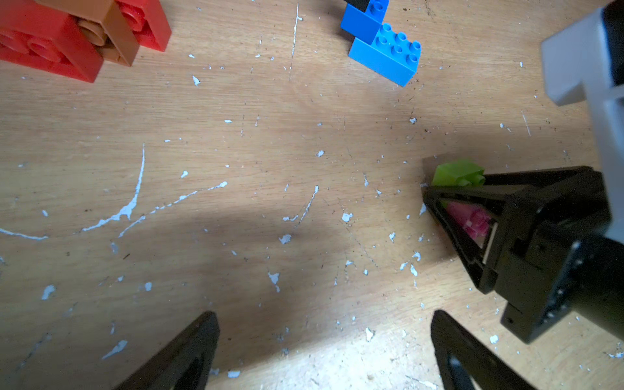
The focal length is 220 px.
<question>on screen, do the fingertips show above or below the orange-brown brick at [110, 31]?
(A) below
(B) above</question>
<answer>A</answer>
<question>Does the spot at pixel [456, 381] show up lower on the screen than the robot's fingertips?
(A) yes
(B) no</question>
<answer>A</answer>
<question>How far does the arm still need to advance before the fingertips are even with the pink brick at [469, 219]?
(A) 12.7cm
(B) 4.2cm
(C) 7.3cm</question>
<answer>C</answer>
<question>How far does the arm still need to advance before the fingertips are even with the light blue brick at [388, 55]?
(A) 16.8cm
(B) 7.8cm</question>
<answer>A</answer>
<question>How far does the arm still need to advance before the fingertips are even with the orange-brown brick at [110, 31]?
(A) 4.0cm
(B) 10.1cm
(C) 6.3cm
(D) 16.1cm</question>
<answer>B</answer>
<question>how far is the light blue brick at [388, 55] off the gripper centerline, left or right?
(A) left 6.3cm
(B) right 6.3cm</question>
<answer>B</answer>
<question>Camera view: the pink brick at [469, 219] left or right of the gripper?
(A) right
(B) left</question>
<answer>A</answer>
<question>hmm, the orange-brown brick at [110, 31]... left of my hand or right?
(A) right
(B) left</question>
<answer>B</answer>
